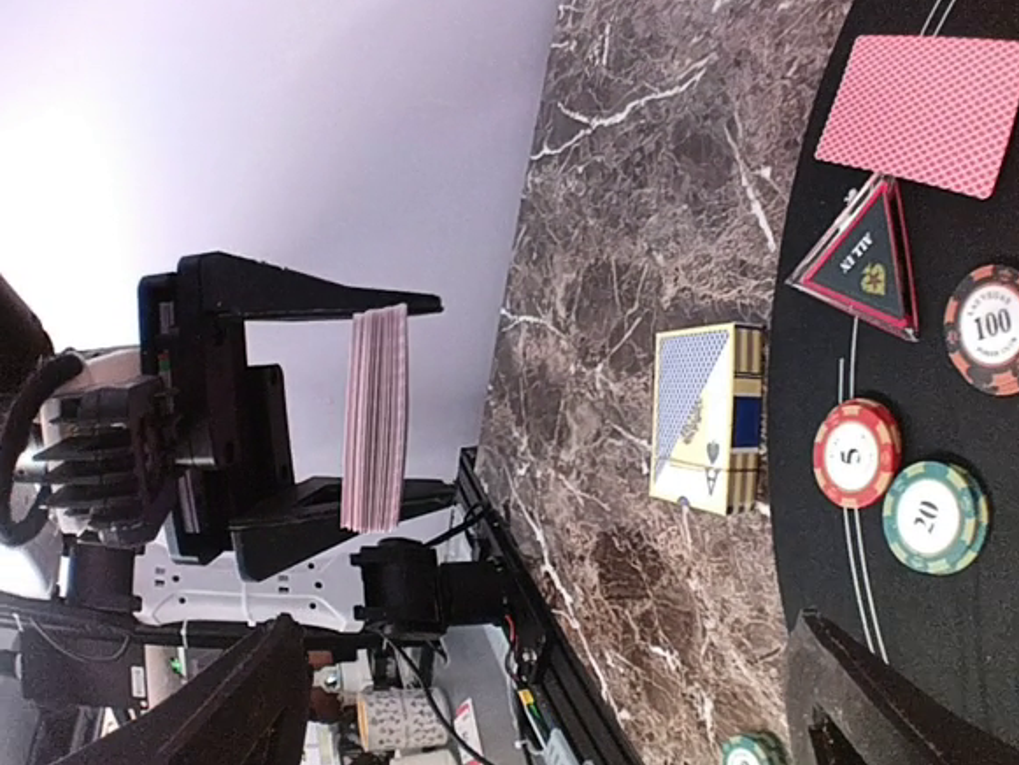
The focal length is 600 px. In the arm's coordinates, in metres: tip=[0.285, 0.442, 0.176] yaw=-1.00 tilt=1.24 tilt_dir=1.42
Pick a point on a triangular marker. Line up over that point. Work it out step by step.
Triangular marker: at (860, 265)
Spot straight below the gripper: (978, 552)
Error right in the image ≈ -0.037 m
Error up in the image ≈ 0.112 m
Image right, in the arm's axes = (cos(yaw), sin(yaw)) = (cos(-1.00), sin(-1.00)) = (0.540, -0.841)
Image up, in the arm's axes = (-sin(yaw), cos(yaw)) = (0.841, 0.540)
Move = error right · image right + error up · image up = -0.037 · (0.540, -0.841) + 0.112 · (0.841, 0.540) = (0.074, 0.092) m
New position = tip + move = (0.285, 0.442) + (0.074, 0.092) = (0.359, 0.534) m
Length of the move = √(0.074² + 0.092²) = 0.118 m
Lined up before the move (within 0.02 m)? 0.118 ≥ 0.02, so no
